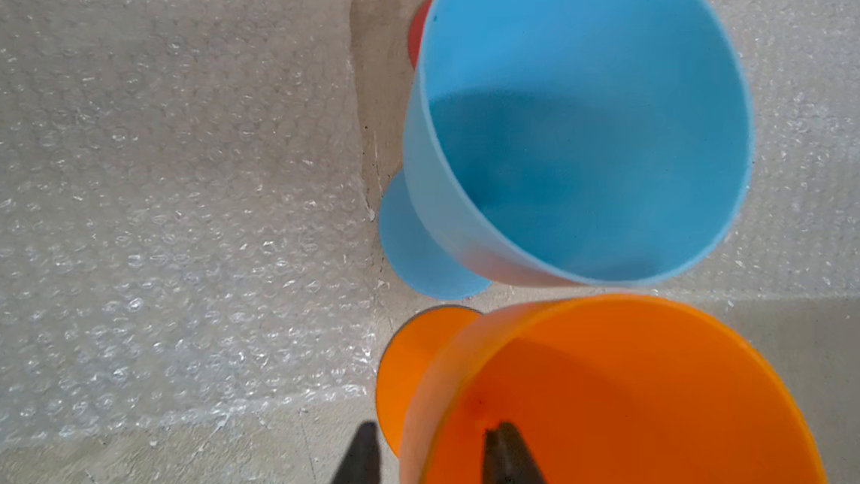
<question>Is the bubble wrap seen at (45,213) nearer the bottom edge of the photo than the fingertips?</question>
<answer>No.</answer>
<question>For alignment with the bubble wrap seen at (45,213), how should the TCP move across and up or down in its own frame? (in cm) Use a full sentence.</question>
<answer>To line the gripper up with the bubble wrap seen at (45,213) in its own frame, it should move 18.4 centimeters left and 3.7 centimeters down.</answer>
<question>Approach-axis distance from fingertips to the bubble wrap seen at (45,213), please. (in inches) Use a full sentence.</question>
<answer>For the fingertips to be even with the bubble wrap seen at (45,213), the arm must advance 5.6 inches.</answer>
